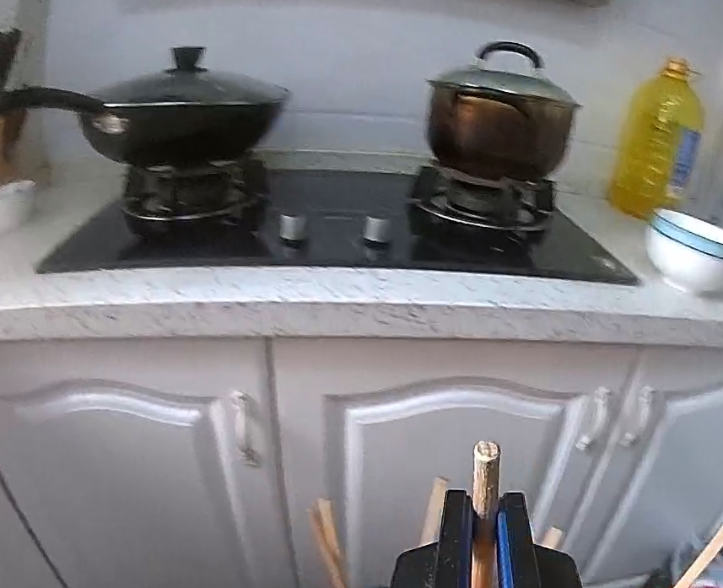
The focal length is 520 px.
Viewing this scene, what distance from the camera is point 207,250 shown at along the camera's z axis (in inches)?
22.79

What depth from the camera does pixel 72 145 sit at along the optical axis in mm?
950

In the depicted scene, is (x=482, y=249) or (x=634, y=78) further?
(x=634, y=78)

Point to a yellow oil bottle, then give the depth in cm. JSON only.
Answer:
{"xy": [660, 138], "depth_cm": 85.5}

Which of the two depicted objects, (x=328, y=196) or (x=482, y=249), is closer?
(x=482, y=249)

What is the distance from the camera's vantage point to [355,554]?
707 mm

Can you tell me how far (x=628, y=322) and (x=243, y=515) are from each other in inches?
21.72

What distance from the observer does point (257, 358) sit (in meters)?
0.545

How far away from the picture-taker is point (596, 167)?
1.028 metres

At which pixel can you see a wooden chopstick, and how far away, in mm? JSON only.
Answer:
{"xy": [485, 509], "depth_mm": 107}

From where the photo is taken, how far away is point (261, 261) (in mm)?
565

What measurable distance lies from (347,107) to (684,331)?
0.728 m

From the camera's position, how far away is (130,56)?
88.9 centimetres

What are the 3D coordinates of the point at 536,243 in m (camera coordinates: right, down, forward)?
(0.233, -0.073, 0.675)

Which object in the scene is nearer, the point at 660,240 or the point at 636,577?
the point at 660,240

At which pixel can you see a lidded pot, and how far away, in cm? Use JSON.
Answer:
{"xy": [500, 121], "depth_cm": 64.6}

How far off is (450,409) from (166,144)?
19.15 inches

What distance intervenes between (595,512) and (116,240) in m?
0.809

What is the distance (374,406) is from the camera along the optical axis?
23.17 inches

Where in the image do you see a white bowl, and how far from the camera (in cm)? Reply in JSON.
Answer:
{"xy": [690, 252], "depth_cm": 54.8}

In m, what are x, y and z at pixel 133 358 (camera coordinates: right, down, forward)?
(-0.254, 0.059, 0.534)

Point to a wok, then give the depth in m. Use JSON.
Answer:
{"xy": [175, 117], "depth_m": 0.585}
